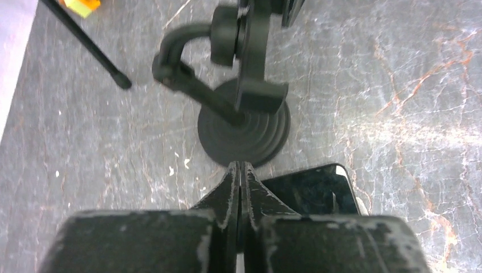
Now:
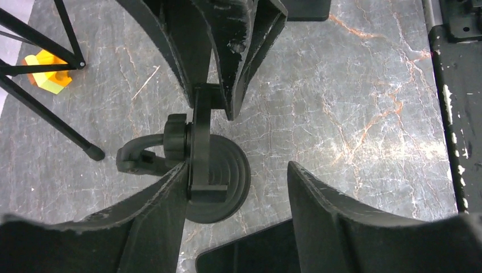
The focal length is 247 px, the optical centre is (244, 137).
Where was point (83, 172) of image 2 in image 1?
[109, 100]
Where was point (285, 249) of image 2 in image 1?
[313, 195]
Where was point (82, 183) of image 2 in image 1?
[108, 111]
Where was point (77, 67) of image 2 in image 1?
out of view
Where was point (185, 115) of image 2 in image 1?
[236, 10]
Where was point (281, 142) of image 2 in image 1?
[322, 86]
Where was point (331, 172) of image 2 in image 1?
[374, 122]
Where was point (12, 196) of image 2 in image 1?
[40, 117]
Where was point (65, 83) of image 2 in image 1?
[93, 6]
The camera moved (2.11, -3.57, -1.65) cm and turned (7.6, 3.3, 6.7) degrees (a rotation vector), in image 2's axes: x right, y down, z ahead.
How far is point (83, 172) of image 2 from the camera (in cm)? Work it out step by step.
Same point in image 1: (109, 100)
Lens distortion: small
Corrected for the turn = (109, 100) rotated by (-7.6, -3.3, -6.7) degrees = (89, 149)
Shift in y = 149 - 172 = -23 px
Pixels from centre = 149 - 137 = 12 px
Depth = (focal length * move down - pixels from centre * move ahead) / shift = (247 * (-3.57) - 12 * (-1.65)) / (-23) = (-881.79 - (-19.8)) / (-23) = -861.99 / (-23) = 37.5 cm
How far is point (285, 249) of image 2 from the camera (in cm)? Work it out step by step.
Same point in image 1: (313, 195)
Lens distortion: small
Corrected for the turn = (313, 195) rotated by (-7.6, -3.3, -6.7) degrees = (309, 222)
Shift in y = 222 - 249 = -27 px
Pixels from centre = 222 - 137 = 85 px
Depth = (focal length * move down - pixels from centre * move ahead) / shift = (247 * (-3.57) - 85 * (-1.65)) / (-27) = (-881.79 - (-140.25)) / (-27) = -741.54 / (-27) = 27.5 cm
